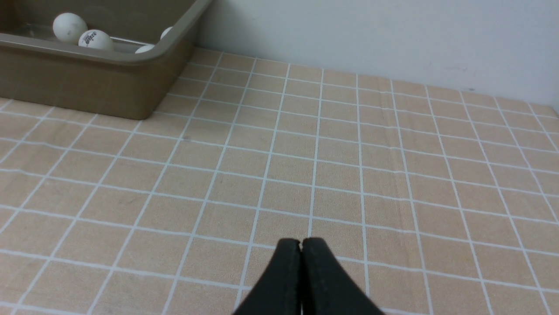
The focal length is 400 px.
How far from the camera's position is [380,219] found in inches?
14.06

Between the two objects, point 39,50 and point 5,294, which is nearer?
point 5,294

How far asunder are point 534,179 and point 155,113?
0.415m

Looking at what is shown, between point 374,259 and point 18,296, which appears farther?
point 374,259

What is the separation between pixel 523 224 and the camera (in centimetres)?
37.1

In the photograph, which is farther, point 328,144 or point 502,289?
point 328,144

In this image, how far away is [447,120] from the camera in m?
0.492

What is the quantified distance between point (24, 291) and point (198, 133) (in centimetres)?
21.1

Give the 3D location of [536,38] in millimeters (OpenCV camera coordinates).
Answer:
(311, -158, 498)

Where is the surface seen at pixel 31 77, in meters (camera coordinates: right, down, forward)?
(-0.253, -0.086, 0.392)

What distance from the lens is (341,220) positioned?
1.153ft

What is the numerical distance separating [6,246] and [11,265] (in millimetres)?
20

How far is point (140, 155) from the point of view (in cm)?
38.8

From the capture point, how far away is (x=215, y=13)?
540 mm

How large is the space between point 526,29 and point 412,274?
367 millimetres

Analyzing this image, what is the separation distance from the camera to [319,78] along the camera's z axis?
539mm

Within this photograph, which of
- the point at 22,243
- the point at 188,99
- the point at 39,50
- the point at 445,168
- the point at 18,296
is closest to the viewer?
the point at 18,296

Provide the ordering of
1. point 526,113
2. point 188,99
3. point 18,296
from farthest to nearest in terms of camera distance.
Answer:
point 526,113, point 188,99, point 18,296

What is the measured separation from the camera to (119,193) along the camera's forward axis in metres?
0.349

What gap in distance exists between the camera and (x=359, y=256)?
0.324m

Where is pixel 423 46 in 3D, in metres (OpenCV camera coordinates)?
(0.179, -0.156, 0.526)

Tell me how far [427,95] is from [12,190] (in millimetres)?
480

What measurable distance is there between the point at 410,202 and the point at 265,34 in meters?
0.313
